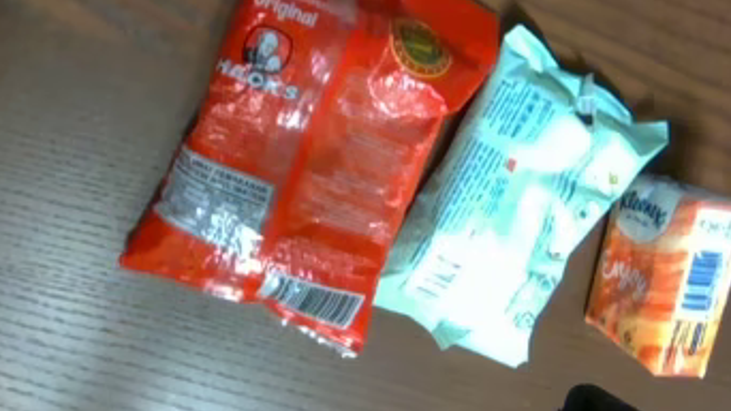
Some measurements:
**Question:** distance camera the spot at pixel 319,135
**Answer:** 266 millimetres

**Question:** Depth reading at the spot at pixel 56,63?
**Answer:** 265 millimetres

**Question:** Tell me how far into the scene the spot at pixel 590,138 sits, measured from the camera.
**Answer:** 301 millimetres

